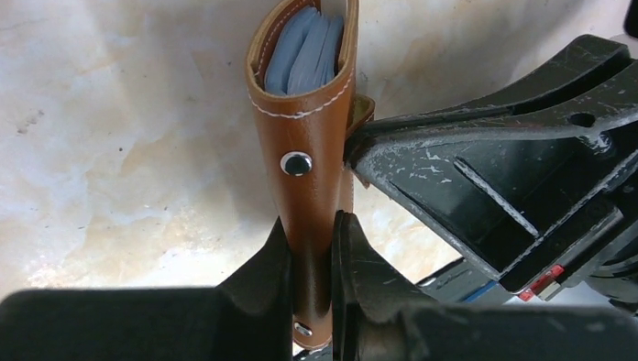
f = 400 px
Q: Please tell me the depth of the surface at (474, 103) as seen from the camera. Answer in inches.
A: It's about 5.9 in away.
Q: Tell me which of the surface at (104, 233) and the surface at (374, 217) sits nearer to the lens.
A: The surface at (104, 233) is in front.
Q: Estimate the real-world distance between the surface at (104, 233) and the surface at (99, 171). Answer in inches.
A: Best guess: 1.0 in.
Q: How far does the surface at (192, 269) lie from the point of view of this shot (inches)?
A: The depth is 6.8 in.
Q: Of the surface at (206, 217) and the surface at (470, 127), which lies nearer to the camera?
A: The surface at (470, 127) is the nearer one.
Q: The surface at (99, 171): less than 2 in from camera?
A: no
Q: What's the straight distance from the surface at (374, 217) over to the surface at (474, 103) (inches)?
A: It comes to 3.5 in.
